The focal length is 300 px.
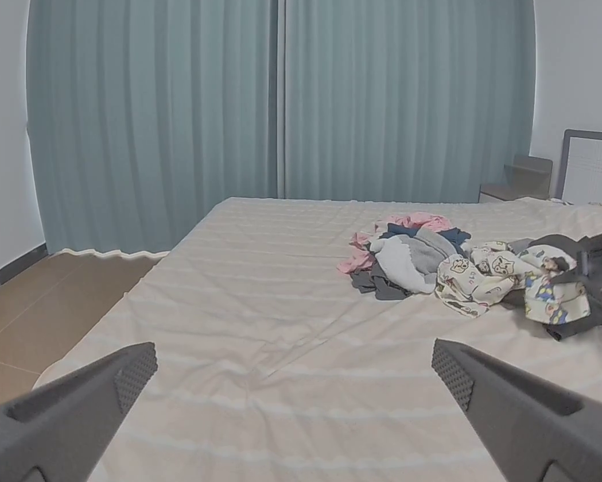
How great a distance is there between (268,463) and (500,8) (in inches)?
93.88

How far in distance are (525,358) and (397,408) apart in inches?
10.53

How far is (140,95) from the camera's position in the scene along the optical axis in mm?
1416

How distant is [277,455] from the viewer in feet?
1.037

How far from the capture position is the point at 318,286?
2.310ft

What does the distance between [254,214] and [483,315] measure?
36.82 inches

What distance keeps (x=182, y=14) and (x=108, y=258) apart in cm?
156.8

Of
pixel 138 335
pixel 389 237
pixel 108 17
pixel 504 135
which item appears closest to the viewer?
pixel 138 335

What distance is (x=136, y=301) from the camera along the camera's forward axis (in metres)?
0.617

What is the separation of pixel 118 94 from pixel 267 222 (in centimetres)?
120.1

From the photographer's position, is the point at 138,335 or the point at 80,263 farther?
the point at 80,263

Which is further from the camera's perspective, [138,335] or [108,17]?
[108,17]

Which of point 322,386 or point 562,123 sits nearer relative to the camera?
point 322,386

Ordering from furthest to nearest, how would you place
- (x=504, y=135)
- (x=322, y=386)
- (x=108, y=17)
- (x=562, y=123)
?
(x=504, y=135), (x=562, y=123), (x=108, y=17), (x=322, y=386)

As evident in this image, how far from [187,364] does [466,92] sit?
194.0 cm

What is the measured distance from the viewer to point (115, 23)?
1.227 metres

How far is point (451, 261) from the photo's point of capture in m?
0.676

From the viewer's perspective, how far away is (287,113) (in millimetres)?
1499

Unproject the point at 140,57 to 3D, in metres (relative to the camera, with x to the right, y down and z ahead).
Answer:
(-0.901, -1.001, 1.329)

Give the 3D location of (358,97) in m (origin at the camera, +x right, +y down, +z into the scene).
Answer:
(0.327, -0.787, 1.510)

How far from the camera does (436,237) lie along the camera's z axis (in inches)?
28.86

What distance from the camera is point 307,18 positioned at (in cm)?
131.8

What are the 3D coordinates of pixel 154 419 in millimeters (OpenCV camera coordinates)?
(-191, 242, 345)
